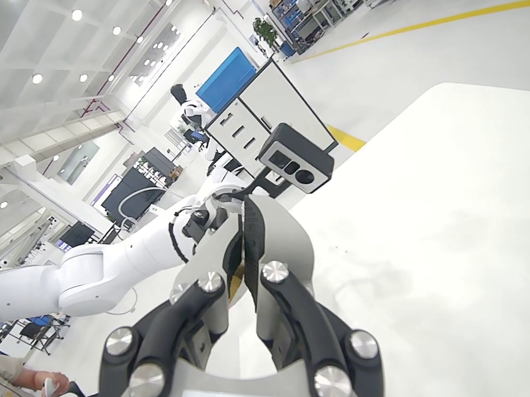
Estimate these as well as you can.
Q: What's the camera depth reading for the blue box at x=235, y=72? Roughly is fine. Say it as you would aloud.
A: one hundred eighty-five centimetres
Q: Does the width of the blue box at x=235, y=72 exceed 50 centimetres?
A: no
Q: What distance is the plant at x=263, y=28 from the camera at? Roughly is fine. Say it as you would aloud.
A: five hundred fifty-one centimetres
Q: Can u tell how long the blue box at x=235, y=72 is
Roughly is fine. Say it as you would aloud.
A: forty-four centimetres
